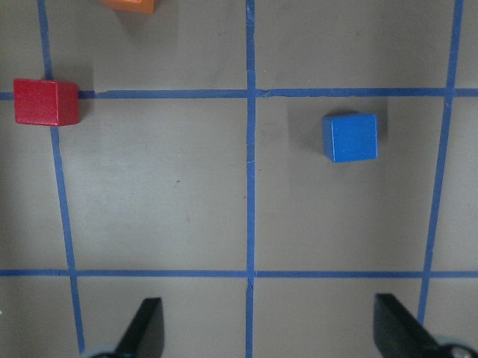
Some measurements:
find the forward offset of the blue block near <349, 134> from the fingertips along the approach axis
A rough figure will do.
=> approximately 23cm
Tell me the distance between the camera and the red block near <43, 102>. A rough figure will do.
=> approximately 37cm
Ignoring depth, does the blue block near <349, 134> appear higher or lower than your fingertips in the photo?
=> higher
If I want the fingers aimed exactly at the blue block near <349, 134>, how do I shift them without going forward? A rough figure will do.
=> 10cm right; 8cm up
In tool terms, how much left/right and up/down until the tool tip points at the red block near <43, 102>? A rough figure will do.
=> 23cm left; 12cm up
